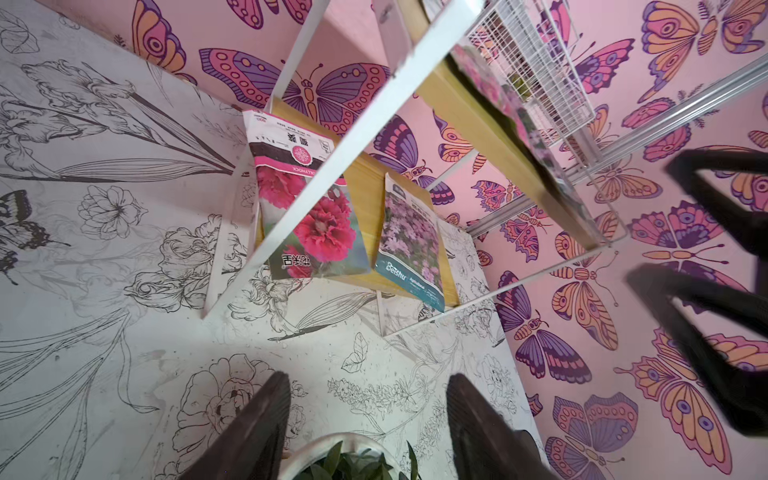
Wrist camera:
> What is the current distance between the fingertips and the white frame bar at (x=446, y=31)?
My estimate: 4.7 inches.
